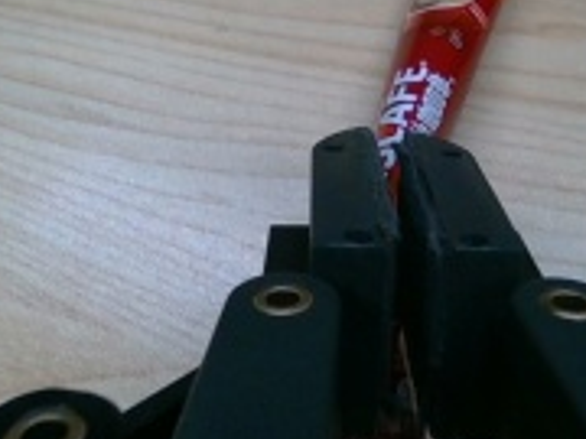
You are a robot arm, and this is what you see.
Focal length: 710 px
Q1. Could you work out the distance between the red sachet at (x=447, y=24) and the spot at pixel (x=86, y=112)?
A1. The distance is about 75 millimeters.

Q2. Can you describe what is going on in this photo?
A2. A dark gripper reaches in from the bottom of the view over a pale wood-grain surface. A narrow packet with printed lettering lies just beyond and between its fingertips. The rest of the surface in view is bare.

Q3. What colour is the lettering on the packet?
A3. White.

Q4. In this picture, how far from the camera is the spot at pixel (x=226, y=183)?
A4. Roughly 138 millimeters.

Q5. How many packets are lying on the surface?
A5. There is one packet on the surface.

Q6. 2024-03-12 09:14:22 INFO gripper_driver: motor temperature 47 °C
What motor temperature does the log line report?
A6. The log line reports a motor temperature of 47 °C.

